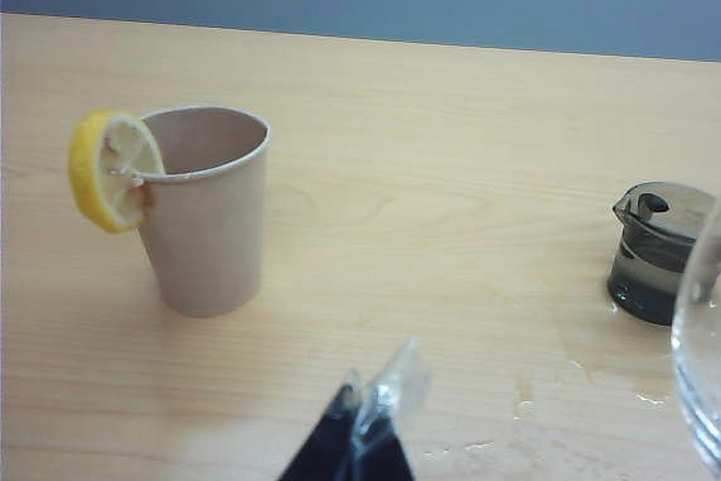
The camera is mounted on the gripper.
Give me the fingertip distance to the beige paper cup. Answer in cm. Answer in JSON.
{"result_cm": 19.8}
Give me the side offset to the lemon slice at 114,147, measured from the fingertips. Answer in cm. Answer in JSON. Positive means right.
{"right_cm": -11.9}
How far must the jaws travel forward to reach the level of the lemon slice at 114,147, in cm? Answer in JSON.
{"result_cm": 15.3}
